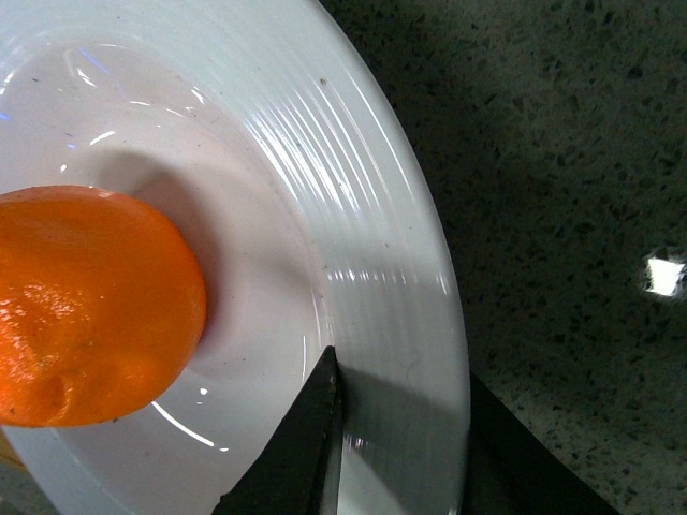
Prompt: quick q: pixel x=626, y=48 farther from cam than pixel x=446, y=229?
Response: Nope.

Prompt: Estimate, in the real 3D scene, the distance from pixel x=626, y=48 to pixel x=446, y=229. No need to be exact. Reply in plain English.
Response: My estimate is 5 cm.

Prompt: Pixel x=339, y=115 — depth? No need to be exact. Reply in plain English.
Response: Approximately 7 cm.

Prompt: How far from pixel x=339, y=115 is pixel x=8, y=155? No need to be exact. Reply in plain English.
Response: Around 13 cm, point to point.

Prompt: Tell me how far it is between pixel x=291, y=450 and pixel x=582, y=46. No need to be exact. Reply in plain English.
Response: I'd say 10 cm.

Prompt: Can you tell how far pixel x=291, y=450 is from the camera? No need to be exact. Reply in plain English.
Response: It's roughly 7 cm from the lens.

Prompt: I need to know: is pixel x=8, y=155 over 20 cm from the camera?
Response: Nope.

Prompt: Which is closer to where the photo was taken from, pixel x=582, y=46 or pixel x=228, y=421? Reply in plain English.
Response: It's pixel x=582, y=46.

